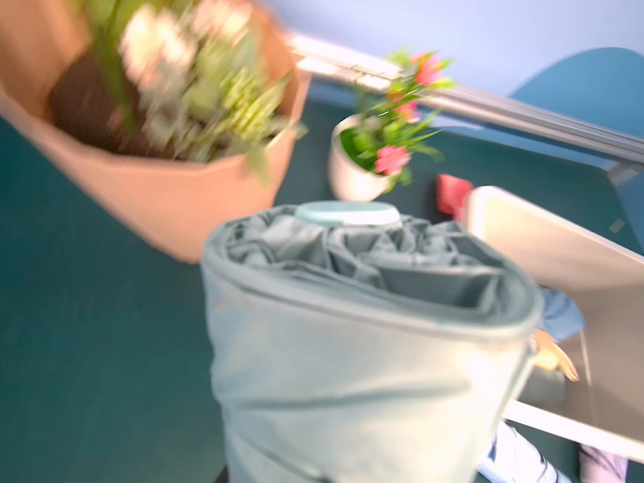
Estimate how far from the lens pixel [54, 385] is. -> 25.1 centimetres
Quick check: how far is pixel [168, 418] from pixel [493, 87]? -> 63.2 centimetres
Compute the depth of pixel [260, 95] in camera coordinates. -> 17.9 centimetres
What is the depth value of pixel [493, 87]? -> 46.0 centimetres
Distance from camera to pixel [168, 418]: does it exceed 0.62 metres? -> no
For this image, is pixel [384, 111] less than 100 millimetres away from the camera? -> no
